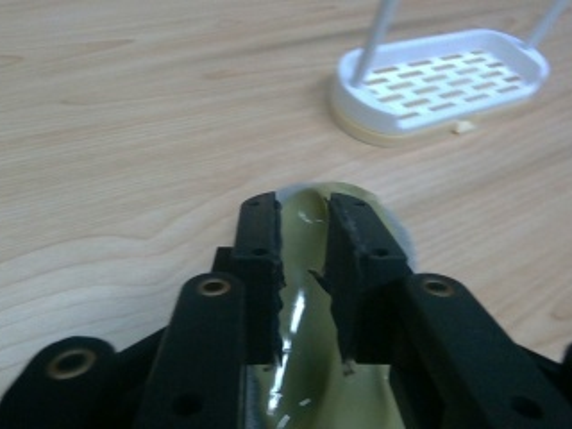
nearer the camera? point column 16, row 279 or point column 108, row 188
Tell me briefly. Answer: The closer one is point column 16, row 279.
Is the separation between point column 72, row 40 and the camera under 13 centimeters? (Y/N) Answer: N
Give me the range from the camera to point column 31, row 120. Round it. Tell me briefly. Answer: 22 centimeters from the camera.
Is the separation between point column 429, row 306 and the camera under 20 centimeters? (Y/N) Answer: Y
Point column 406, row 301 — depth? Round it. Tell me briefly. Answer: Somewhere near 7 centimeters.
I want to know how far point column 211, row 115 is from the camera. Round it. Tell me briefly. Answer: It's 24 centimeters away.
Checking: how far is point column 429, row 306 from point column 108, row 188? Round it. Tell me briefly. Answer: I get 18 centimeters.
